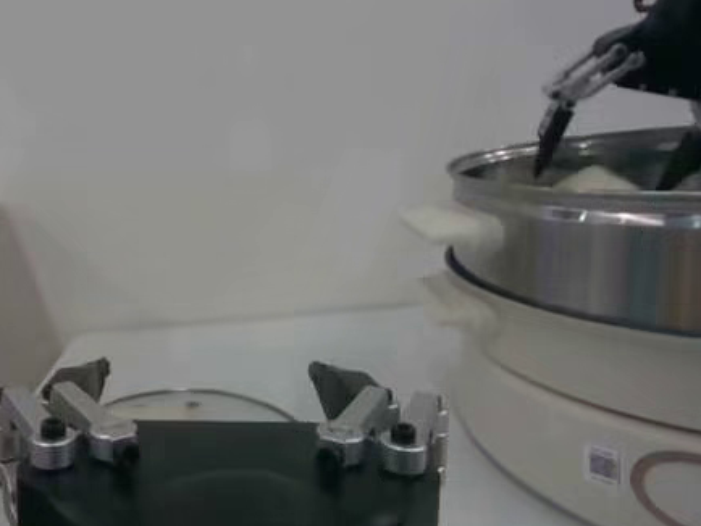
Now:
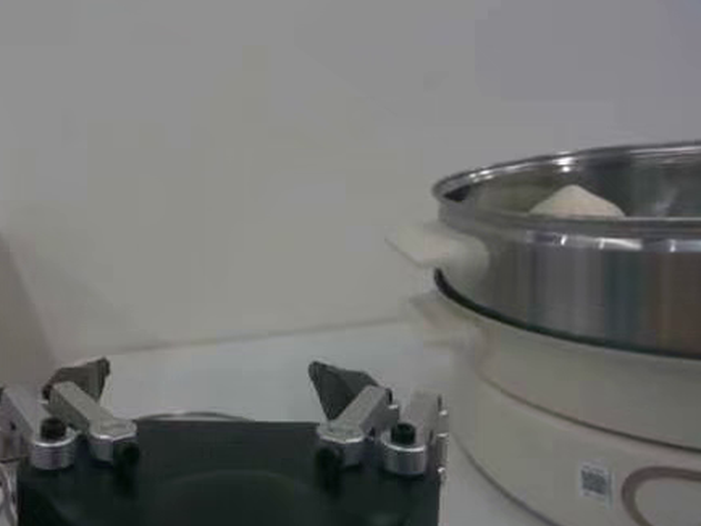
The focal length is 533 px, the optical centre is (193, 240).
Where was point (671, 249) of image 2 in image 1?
[695, 225]
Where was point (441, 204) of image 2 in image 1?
[456, 181]
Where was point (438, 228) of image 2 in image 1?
[453, 206]
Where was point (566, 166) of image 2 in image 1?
[586, 149]
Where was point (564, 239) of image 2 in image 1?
[584, 215]
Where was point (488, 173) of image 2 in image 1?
[504, 154]
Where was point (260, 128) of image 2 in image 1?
[271, 104]
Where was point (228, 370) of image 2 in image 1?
[230, 348]
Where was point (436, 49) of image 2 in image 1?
[454, 26]
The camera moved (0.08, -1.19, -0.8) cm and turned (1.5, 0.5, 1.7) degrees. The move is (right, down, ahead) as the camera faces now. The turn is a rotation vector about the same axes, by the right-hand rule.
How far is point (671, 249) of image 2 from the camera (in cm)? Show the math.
In image 1: (695, 225)
Lens distortion: too large to triangulate
Depth ≈ 26.9 cm
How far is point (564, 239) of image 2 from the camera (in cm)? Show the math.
In image 1: (584, 215)
Lens distortion: small
Corrected for the turn = (584, 215) rotated by (-1.5, -0.5, -1.7) degrees = (576, 218)
Parallax in y = 218 − 239 = -21 px
Pixels from centre = 218 − 240 = -22 px
Depth = (focal length × move down − pixels from centre × move ahead) ÷ parallax = (533 × (-1.19) − (-22) × (-0.8)) ÷ (-21) = (-634.27 − 17.6) ÷ (-21) = -651.87 ÷ (-21) = 31.0 cm
